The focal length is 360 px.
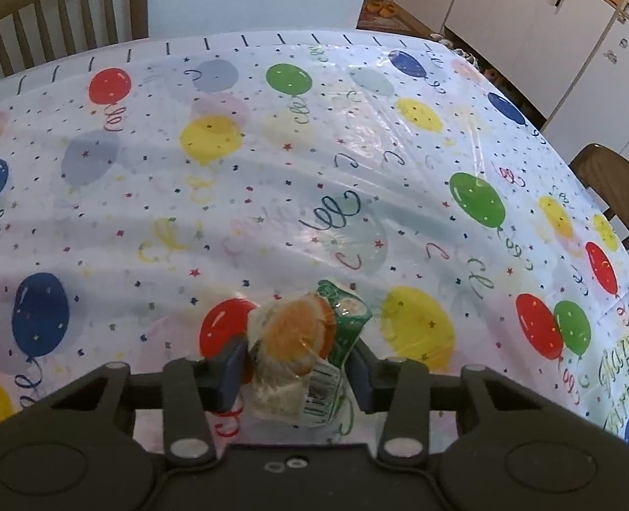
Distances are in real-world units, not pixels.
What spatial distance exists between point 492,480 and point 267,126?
24.5 cm

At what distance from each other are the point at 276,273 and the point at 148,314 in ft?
0.225

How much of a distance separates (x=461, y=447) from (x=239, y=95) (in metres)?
0.272

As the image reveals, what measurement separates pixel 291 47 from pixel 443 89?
157 millimetres

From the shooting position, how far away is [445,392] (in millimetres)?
91

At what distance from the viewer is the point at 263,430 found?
14.7cm

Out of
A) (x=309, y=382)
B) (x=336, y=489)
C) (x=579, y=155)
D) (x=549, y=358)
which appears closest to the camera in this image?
(x=336, y=489)

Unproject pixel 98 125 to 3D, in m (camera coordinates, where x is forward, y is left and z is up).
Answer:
(0.220, 0.157, 0.096)

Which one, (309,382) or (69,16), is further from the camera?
(69,16)

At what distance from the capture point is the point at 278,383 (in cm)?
12.8

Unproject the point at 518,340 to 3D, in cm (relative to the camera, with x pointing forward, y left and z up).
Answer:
(19.4, -12.6, -5.1)

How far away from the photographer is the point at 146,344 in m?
0.156

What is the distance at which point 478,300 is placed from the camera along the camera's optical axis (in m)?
0.203

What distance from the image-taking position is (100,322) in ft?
0.508

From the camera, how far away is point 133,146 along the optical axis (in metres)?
0.215

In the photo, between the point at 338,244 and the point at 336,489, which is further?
the point at 338,244

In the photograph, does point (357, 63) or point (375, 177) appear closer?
point (375, 177)

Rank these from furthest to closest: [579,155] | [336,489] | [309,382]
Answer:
1. [579,155]
2. [309,382]
3. [336,489]

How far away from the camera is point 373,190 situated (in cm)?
23.2

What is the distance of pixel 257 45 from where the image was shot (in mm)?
306

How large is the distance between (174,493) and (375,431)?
0.128 meters

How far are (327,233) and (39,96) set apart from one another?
0.905ft

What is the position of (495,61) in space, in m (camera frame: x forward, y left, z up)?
(1.750, -1.089, 1.153)
